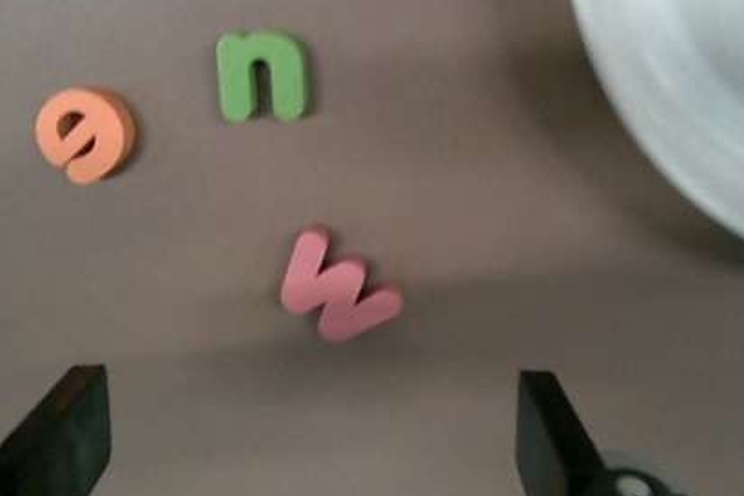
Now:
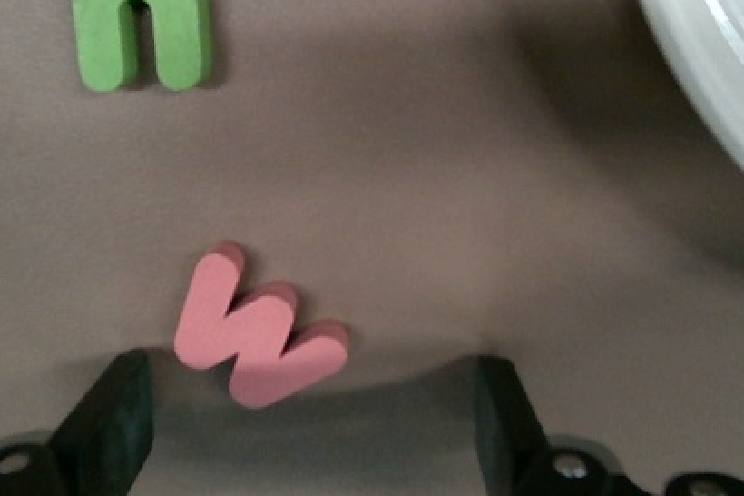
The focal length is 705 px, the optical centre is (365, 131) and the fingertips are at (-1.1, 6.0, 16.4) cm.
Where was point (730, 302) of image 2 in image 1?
[675, 269]
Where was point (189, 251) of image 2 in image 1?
[291, 231]
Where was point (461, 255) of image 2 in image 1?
[479, 233]
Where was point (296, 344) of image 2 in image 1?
[365, 297]
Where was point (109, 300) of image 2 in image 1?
[234, 265]
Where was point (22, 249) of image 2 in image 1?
[174, 229]
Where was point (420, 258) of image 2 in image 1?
[451, 236]
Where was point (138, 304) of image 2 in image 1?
[255, 267]
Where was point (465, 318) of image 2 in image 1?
[482, 280]
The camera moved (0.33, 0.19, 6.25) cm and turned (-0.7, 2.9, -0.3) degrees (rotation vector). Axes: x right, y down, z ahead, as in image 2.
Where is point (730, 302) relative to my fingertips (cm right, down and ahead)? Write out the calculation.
Same point in image 1: (675, 269)
Lens distortion: small
Without the rotation = (675, 269) rotated by (0.7, -2.9, 0.3) degrees = (632, 259)
Disparity in x = 632 − 730 = -98 px
Pixels from centre = 632 − 365 = 267 px
Depth = (focal length × move right − pixels from centre × move ahead) ÷ disparity = (705 × 0.33 − 267 × 6.25) ÷ (-98) = (232.65 − 1668.75) ÷ (-98) = -1436.1 ÷ (-98) = 14.7 cm
Right of the camera = (x − centre x) × depth ÷ focal length = (730 − 365) × 14.7 ÷ 705 = 7.6 cm
Down from the camera = (y − centre y) × depth ÷ focal length = (302 − 131) × 14.7 ÷ 705 = 3.6 cm
Offset = (right, down, depth) − fingertips = (7.6, 3.6, 14.7) − (-1.1, 6.0, 16.4) = (8.7, -2.4, -1.7) cm
Between the fingers? no
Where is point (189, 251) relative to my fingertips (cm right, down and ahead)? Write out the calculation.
Same point in image 1: (291, 231)
Lens distortion: small
Without the rotation = (291, 231) rotated by (0.7, -2.9, 0.3) degrees = (254, 222)
Disparity in x = 254 − 189 = 65 px
Pixels from centre = 254 − 365 = -111 px
Depth = (focal length × move right − pixels from centre × move ahead) ÷ disparity = (705 × 0.33 − (-111) × 6.25) ÷ 65 = (232.65 − (-693.75)) ÷ 65 = 926.4 ÷ 65 = 14.3 cm
Right of the camera = (x − centre x) × depth ÷ focal length = (189 − 365) × 14.3 ÷ 705 = -3.6 cm
Down from the camera = (y − centre y) × depth ÷ focal length = (251 − 131) × 14.3 ÷ 705 = 2.4 cm
Offset = (right, down, depth) − fingertips = (-3.6, 2.4, 14.3) − (-1.1, 6.0, 16.4) = (-2.5, -3.6, -2.1) cm
Between the fingers? no
